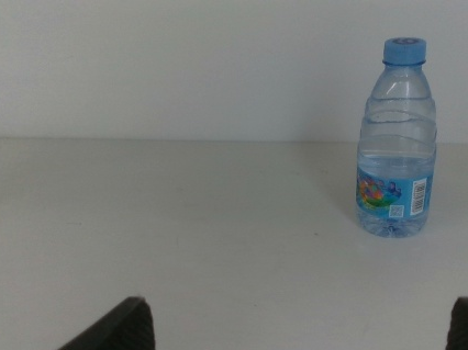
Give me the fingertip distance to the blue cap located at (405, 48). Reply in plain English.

Close to 30.6 centimetres.

